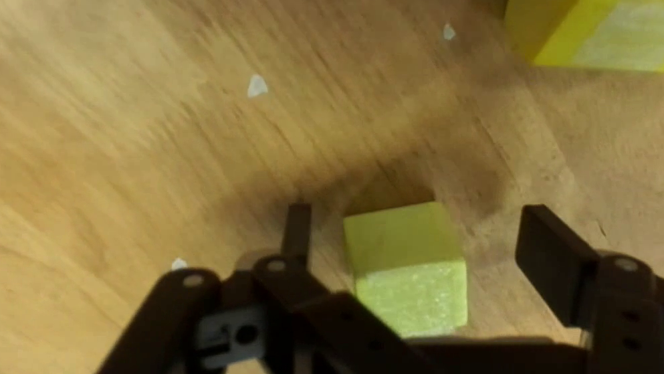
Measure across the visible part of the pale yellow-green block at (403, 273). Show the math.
Actual span: about 3.2 cm
Endpoints: (355, 282), (464, 262)
Span in the image = sqrt((464 - 355)^2 + (282 - 262)^2) = 111 px
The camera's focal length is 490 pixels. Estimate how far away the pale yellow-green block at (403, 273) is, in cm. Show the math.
Depth = focal length * actual span / span in the image = 490 * 3.2 / 111 = 14.1 cm
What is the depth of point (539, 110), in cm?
15.7
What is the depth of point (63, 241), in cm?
16.3
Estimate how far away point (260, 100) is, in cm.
14.7
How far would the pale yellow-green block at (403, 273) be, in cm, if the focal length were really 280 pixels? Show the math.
Depth = focal length * actual span / span in the image = 280 * 3.2 / 111 = 8.1 cm
